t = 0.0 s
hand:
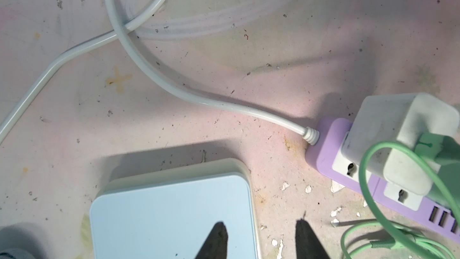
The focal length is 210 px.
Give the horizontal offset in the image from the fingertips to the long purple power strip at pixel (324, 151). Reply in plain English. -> Should be 5.2 centimetres right.
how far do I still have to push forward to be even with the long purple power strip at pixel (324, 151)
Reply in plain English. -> The long purple power strip at pixel (324, 151): 7.8 centimetres.
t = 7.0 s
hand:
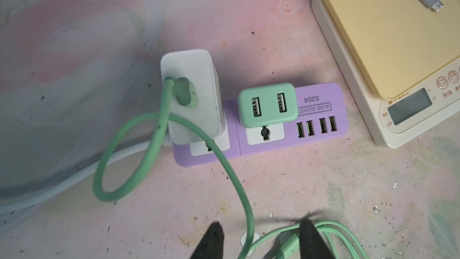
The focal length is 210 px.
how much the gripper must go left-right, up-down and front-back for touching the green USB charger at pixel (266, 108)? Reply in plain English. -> 0.4 centimetres right, 1.8 centimetres up and 6.7 centimetres forward in the gripper frame.
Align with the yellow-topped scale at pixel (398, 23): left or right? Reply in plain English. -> For the yellow-topped scale at pixel (398, 23), it's right.
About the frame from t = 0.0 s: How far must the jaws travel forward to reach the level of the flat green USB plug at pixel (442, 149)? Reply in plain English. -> Around 2.9 centimetres to go.
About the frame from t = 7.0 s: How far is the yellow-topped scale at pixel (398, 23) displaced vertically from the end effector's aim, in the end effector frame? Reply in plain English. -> You need 5.8 centimetres up.
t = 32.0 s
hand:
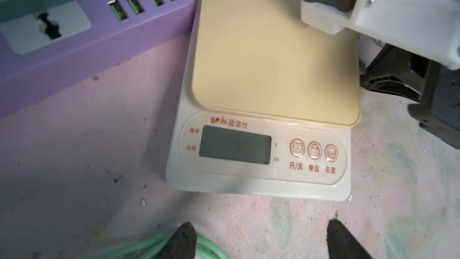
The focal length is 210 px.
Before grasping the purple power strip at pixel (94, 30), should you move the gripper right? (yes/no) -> No.
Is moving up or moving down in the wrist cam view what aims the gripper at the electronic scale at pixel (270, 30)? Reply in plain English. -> Up in the wrist-cam view.
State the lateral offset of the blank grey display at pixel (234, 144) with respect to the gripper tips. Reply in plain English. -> 1.7 centimetres left, approximately.
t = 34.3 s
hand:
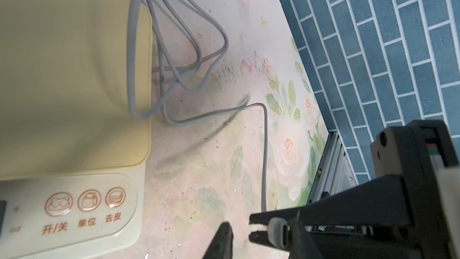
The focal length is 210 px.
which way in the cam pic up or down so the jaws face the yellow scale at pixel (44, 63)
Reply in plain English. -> Should be up.
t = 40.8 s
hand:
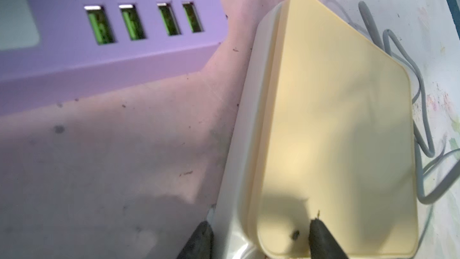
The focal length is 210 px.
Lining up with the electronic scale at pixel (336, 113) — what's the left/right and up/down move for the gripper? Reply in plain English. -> 4.3 centimetres right and 2.8 centimetres up to line up with the electronic scale at pixel (336, 113).
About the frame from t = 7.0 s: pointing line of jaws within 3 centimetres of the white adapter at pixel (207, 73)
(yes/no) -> No.
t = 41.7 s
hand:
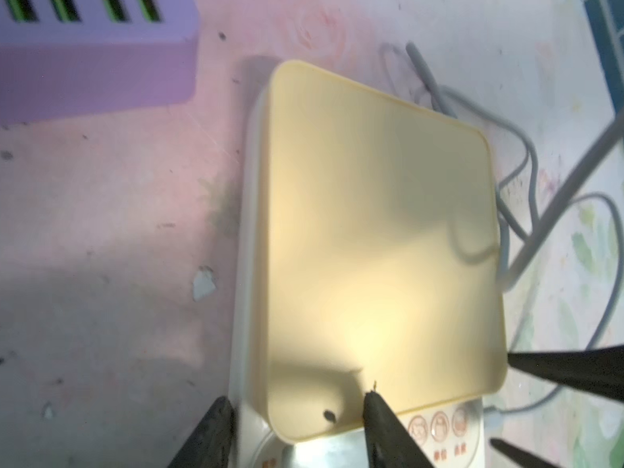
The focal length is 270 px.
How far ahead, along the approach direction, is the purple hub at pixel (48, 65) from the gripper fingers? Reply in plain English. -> The purple hub at pixel (48, 65): 2.5 centimetres.
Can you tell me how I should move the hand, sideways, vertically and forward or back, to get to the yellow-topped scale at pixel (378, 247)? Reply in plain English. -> Move the gripper 3.3 centimetres right, 3.8 centimetres up and 3.5 centimetres forward.
